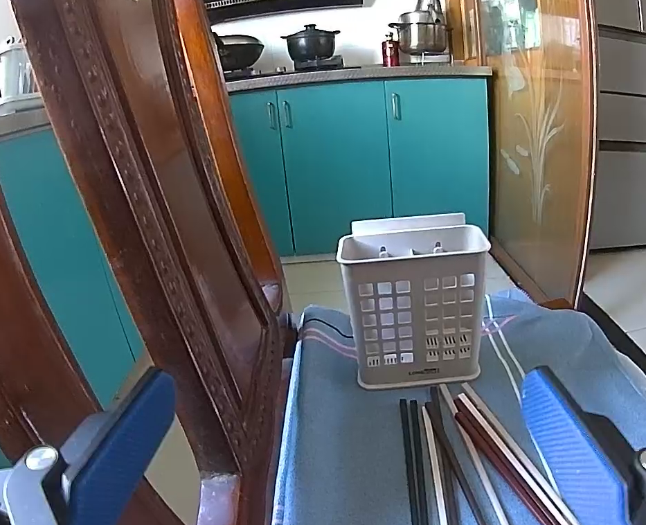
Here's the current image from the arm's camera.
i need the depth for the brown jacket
No brown jacket visible.
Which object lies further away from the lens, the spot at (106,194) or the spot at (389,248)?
The spot at (389,248).
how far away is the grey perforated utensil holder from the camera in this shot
432 millimeters.
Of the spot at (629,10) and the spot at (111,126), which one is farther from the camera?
The spot at (629,10).
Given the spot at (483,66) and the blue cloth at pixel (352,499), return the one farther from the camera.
The spot at (483,66).
